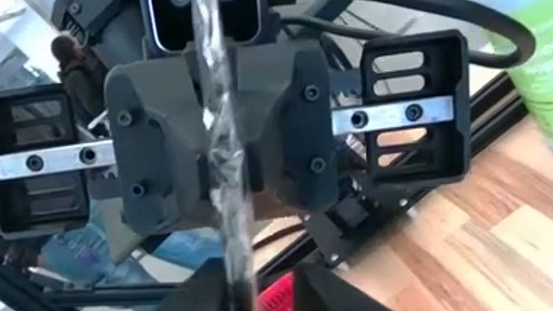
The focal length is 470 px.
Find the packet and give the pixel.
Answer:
(218, 62)

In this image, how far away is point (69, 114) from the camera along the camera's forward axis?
0.587ft

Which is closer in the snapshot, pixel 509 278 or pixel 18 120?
pixel 18 120

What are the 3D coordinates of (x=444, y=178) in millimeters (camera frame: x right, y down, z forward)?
(63, 9, 190)

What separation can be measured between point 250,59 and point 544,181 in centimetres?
46.6

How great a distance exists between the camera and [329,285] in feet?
0.29

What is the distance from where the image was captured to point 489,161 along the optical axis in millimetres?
593

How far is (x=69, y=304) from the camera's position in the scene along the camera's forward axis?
0.54 metres

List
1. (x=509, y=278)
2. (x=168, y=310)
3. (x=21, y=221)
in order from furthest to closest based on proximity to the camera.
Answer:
(x=509, y=278)
(x=21, y=221)
(x=168, y=310)

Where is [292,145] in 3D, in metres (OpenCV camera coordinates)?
(0.005, -0.003, 0.166)

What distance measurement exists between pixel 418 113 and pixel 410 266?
40.1 cm

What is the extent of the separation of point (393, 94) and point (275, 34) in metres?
0.05

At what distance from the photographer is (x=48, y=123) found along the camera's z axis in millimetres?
177

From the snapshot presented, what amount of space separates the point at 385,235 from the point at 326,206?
1.514 feet

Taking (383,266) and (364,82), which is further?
(383,266)

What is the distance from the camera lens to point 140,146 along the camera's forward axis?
0.16m

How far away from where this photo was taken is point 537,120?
52.2 centimetres

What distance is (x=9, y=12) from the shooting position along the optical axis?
4.10 m
